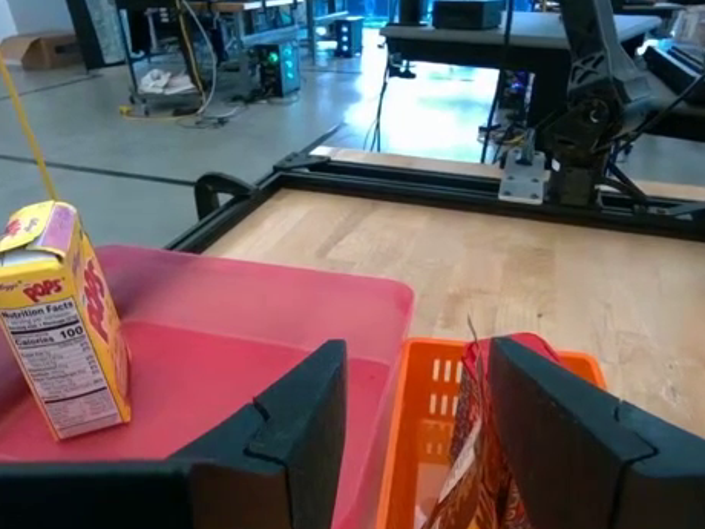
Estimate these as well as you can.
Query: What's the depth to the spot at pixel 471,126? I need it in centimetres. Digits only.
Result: 364.2
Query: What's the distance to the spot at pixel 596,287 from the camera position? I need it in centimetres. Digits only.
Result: 44.5
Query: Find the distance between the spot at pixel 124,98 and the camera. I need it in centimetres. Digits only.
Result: 459.5
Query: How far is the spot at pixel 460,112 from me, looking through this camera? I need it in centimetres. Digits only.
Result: 397.4
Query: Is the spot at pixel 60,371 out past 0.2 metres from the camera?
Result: yes
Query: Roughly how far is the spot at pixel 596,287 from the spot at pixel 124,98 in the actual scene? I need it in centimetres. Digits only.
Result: 498.7
